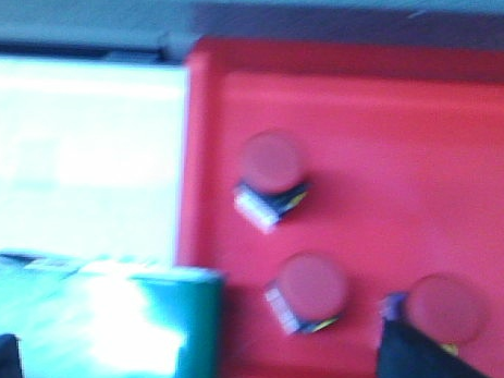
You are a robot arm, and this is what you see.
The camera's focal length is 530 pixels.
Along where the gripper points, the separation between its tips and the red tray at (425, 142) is 27.9 cm.
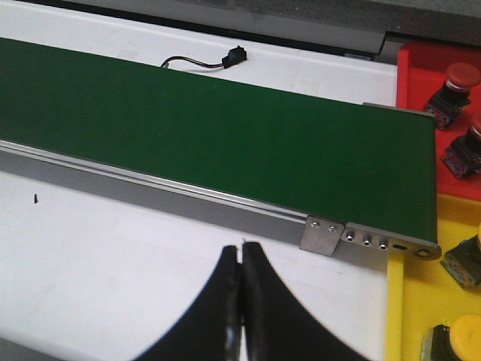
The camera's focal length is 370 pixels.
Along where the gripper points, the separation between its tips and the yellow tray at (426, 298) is 19.3 cm.
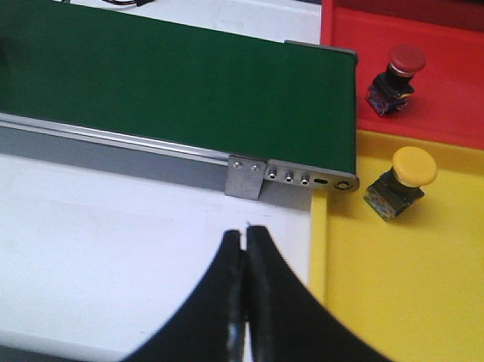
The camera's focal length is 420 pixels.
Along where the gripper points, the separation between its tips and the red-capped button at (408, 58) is 34.1 cm.
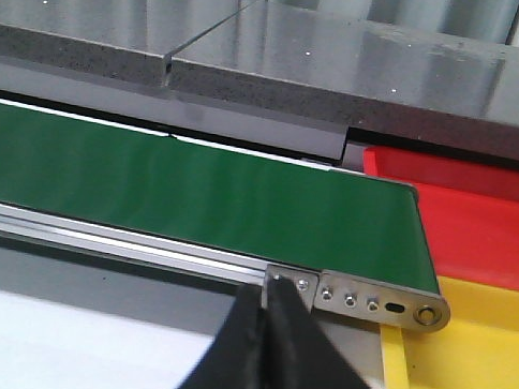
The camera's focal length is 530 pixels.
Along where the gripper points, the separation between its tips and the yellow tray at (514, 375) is 19.8 cm.
